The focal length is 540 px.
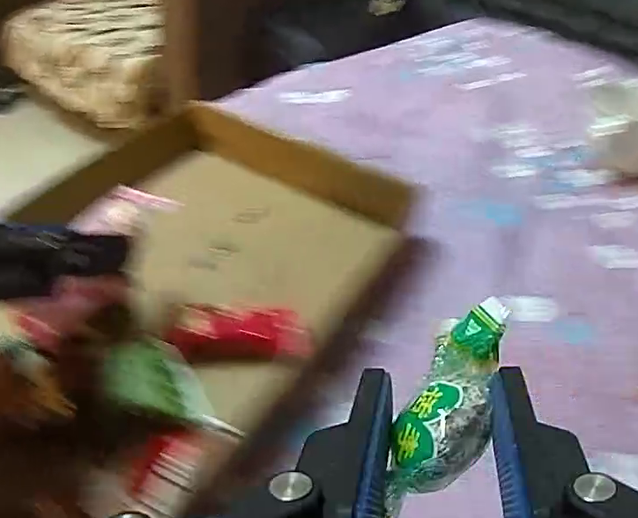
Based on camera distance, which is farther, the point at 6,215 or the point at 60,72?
the point at 60,72

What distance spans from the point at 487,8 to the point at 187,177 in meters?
1.357

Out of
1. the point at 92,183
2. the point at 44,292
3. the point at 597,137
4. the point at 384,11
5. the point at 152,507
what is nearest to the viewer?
the point at 44,292

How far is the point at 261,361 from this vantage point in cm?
26.8

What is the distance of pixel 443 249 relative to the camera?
338 mm

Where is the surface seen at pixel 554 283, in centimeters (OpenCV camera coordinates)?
(14.4, 1.5, 31.1)

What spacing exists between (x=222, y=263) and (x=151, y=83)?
1.389 m

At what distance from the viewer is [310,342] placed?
9.40 inches

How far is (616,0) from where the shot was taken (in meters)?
1.176

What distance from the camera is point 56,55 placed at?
1871 millimetres

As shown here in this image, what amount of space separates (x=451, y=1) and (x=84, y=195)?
57.14 inches

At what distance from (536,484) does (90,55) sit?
6.537ft

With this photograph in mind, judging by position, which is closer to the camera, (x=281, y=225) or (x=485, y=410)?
(x=485, y=410)

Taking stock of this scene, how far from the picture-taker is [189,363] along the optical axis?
0.869 ft

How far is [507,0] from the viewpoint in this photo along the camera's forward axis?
1377 mm

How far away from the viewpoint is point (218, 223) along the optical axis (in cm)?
34.9

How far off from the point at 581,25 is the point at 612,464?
1.403 metres

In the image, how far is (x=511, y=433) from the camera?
8.9cm

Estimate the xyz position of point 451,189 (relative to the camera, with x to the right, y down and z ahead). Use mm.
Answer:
(96, -51, 385)

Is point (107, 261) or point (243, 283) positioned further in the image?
point (243, 283)

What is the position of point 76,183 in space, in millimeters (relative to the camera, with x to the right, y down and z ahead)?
(-166, -48, 337)

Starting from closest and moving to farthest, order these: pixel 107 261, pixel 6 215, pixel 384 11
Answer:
pixel 107 261, pixel 6 215, pixel 384 11

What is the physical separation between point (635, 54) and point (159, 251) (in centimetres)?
137.4
